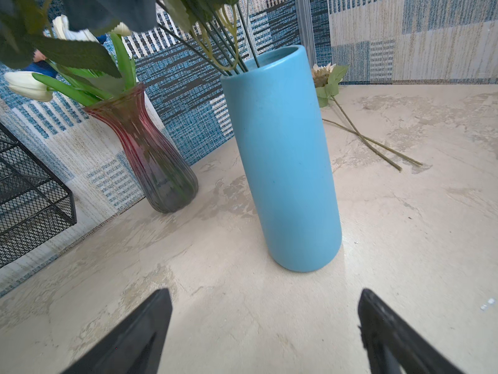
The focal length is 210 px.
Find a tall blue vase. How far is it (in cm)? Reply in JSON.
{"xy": [270, 96], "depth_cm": 14.9}
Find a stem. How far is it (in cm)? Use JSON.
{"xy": [359, 135], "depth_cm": 43.4}
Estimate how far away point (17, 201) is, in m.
0.40
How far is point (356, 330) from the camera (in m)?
0.20
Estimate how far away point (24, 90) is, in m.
0.27
